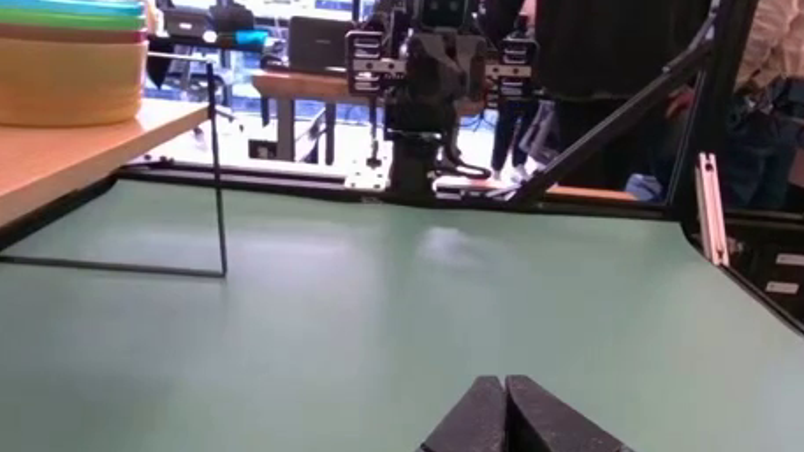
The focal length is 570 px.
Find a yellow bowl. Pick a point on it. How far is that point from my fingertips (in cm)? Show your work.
Where the fingertips would meet: pixel (501, 402), depth ≈ 11.0 cm
Yellow bowl: pixel (14, 83), depth ≈ 31.0 cm
Forward = object depth - fingertip depth = 31.0 - 11.0 = 20.0 cm
Right of the fingertips ≈ -24.9 cm
Down from the fingertips ≈ -14.0 cm
Total distance = √(forward² + right² + down²) = √(20.0² + (-24.9)² + (-14.0)²) = 34.9 cm
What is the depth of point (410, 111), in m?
0.687
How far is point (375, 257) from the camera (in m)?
0.582
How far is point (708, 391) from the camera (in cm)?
41.0
